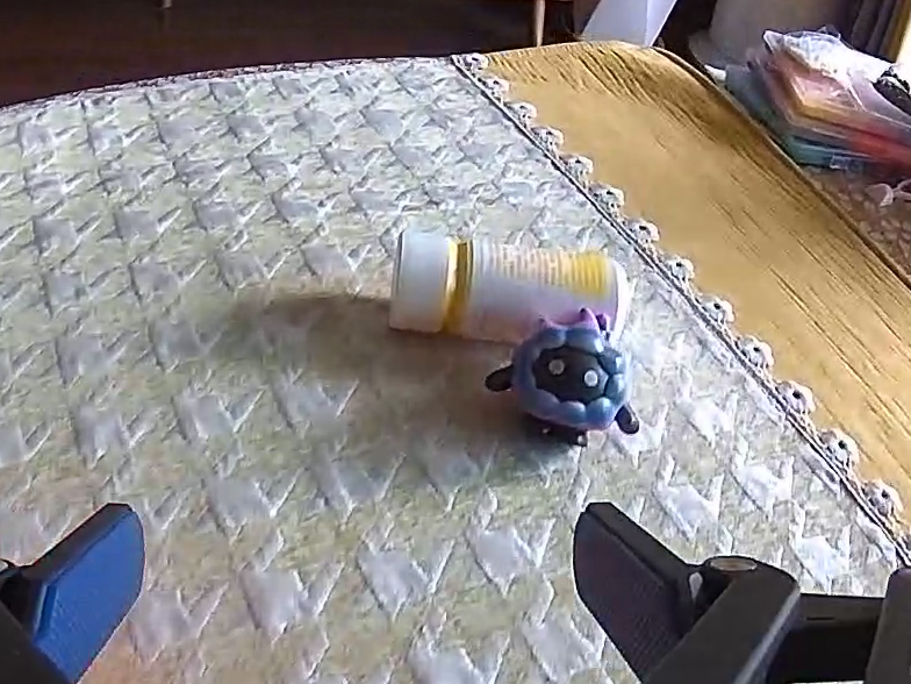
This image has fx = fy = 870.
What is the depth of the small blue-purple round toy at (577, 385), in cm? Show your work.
True span ≈ 4.9 cm
Edges: (524, 417), (627, 356)
Span in pixels = sqrt((627 - 524)^2 + (417 - 356)^2) = 120 px
Depth = focal length * true span / span in pixels = 870 * 4.9 / 120 = 35.5 cm
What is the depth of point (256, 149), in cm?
50.7
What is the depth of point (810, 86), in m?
0.59
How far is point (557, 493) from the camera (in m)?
0.34
